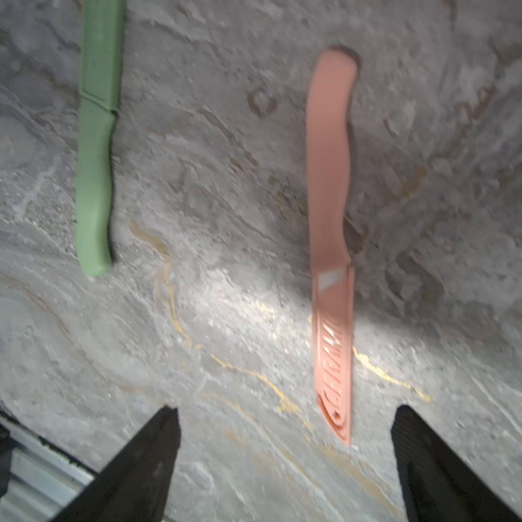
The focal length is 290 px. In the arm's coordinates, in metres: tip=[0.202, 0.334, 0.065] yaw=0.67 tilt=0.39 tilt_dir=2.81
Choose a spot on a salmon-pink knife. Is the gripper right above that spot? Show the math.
Salmon-pink knife: pixel (336, 70)
Going straight down, the gripper lands at: (312, 350)
Gap right in the picture ≈ 0.009 m
Gap up in the picture ≈ 0.119 m
Picture right, in the arm's axes = (cos(yaw), sin(yaw)) = (cos(0.67), sin(0.67)) = (0.784, 0.621)
Picture up, in the arm's axes = (-sin(yaw), cos(yaw)) = (-0.621, 0.784)
Move = gap right × picture right + gap up × picture up = 0.009 × (0.784, 0.621) + 0.119 × (-0.621, 0.784) = (-0.067, 0.099) m
Target = tip + move = (0.202, 0.334) + (-0.067, 0.099) = (0.135, 0.433) m
Distance to move = √((-0.067)² + 0.099²) = 0.120 m
Lined up (within 0.02 m)? 0.120 ≥ 0.02, so no
